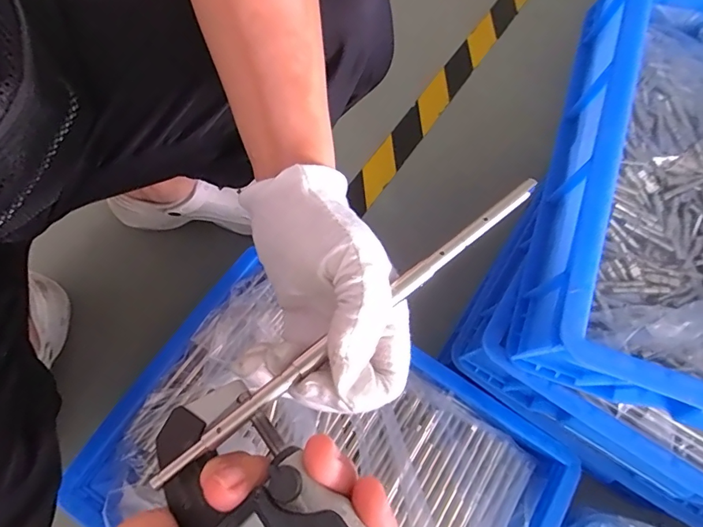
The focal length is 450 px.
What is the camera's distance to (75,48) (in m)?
0.33

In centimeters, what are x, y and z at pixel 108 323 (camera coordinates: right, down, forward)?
(-34.8, 8.7, 64.2)

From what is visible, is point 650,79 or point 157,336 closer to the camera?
point 650,79

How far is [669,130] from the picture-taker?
0.41 meters

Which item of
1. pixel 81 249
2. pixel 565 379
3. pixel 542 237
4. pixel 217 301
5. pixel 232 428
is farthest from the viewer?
pixel 81 249

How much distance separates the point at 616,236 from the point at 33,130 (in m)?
0.42

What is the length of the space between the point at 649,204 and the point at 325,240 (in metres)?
0.33

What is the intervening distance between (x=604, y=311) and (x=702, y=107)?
22.6 centimetres

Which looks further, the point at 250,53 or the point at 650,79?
the point at 650,79

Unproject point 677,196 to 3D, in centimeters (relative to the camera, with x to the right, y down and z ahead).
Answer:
(28.3, -5.8, 38.7)

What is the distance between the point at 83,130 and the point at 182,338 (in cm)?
21.5

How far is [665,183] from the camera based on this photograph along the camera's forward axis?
1.281ft

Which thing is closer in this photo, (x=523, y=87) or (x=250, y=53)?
(x=250, y=53)

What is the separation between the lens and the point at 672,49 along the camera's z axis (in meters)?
0.43

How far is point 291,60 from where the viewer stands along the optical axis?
224 millimetres

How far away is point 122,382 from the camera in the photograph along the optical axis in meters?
0.63

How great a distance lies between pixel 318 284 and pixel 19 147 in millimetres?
207

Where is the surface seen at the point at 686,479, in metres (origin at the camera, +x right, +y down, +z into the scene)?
(0.257, 0.166, 0.343)

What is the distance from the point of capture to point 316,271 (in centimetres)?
19.3

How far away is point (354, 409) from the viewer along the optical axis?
7.02 inches

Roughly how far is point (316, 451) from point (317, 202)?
0.10 m

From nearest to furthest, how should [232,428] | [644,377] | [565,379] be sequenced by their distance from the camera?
[232,428], [644,377], [565,379]

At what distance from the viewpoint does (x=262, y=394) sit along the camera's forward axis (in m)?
0.18
